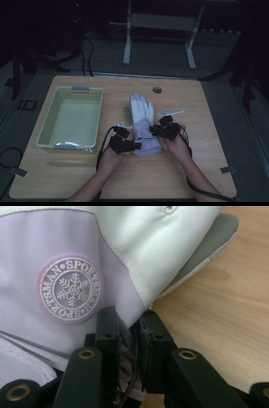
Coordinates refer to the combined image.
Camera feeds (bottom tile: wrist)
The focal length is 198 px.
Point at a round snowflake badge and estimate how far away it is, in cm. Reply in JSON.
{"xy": [70, 289], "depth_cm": 8.5}
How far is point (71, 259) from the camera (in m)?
0.08
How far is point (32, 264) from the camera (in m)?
0.08
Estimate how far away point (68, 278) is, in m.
0.08
